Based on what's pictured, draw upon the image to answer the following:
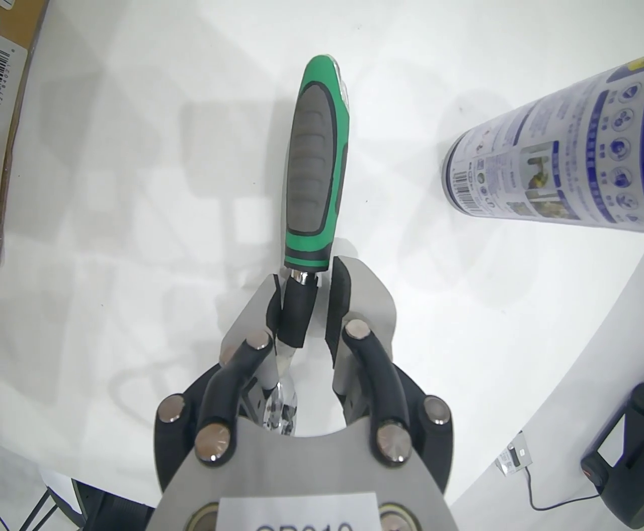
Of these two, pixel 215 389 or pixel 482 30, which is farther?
pixel 482 30

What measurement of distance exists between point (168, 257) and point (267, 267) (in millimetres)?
53

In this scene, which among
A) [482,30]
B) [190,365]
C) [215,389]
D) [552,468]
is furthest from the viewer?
[552,468]

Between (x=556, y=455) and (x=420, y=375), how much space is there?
155.4 centimetres

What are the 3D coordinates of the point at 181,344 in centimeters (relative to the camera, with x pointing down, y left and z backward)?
(4.6, 7.8, -14.5)

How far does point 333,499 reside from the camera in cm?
5.3

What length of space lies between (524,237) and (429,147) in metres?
0.07

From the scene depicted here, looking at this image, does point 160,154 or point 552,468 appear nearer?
point 160,154

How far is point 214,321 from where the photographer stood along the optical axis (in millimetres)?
141

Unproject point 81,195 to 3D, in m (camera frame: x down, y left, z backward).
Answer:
(-0.038, 0.119, -0.120)

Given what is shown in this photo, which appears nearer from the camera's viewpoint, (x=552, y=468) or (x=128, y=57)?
(x=128, y=57)

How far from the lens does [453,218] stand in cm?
12.7

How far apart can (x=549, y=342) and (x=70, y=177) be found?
294mm

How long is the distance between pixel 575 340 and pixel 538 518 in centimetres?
184.3

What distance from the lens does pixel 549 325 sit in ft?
0.48

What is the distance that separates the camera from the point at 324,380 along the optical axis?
0.15 meters

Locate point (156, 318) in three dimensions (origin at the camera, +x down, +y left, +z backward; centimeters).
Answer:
(2.9, 9.0, -14.0)

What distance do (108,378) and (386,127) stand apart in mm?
217

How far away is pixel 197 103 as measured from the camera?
11.2cm

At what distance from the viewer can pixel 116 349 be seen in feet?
0.48

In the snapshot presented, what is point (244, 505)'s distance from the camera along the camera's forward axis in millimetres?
53

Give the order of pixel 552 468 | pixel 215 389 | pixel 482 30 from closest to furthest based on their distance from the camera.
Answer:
pixel 215 389 → pixel 482 30 → pixel 552 468

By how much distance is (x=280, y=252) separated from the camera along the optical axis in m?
0.13
